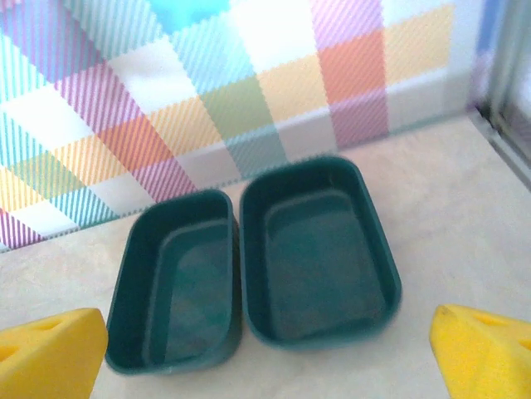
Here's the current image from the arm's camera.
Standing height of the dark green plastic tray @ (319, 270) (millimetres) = 64
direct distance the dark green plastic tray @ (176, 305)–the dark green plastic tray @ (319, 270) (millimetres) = 205
